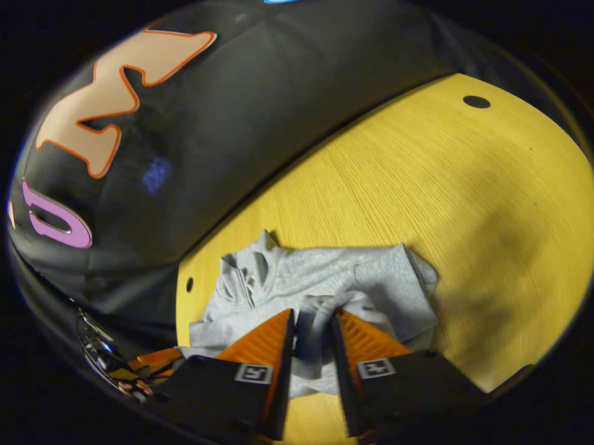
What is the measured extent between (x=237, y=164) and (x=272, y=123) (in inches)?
4.22

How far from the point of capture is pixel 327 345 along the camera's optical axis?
0.110 m

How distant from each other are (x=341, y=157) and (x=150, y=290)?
2.424 feet

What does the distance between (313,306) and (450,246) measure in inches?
6.39

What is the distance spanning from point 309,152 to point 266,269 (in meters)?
0.279

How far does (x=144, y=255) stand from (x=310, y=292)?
484mm

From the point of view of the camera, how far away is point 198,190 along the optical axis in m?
0.350

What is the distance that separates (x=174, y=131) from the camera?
22.7 cm

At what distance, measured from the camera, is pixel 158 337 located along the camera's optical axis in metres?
0.611

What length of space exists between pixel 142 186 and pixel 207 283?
0.295 meters

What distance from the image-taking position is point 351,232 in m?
0.258

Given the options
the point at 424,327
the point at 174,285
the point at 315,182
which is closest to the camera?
the point at 424,327

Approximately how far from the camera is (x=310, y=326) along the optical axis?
120mm

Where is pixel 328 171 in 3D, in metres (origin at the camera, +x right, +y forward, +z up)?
(0.054, 0.337, 0.102)

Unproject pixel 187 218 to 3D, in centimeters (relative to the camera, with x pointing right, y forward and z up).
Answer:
(-24.8, 40.4, 1.2)

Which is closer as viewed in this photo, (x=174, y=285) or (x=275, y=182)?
(x=275, y=182)

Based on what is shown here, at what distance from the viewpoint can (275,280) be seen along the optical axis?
0.264 meters

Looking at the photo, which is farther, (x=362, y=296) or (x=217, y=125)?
(x=217, y=125)

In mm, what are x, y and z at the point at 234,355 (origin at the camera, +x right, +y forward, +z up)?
(-32, 75, -75)

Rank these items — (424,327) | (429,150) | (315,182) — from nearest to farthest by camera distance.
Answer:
(424,327) < (429,150) < (315,182)

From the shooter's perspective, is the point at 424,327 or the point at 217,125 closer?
the point at 424,327

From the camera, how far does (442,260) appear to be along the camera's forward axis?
0.166m

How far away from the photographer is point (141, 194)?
29.0cm
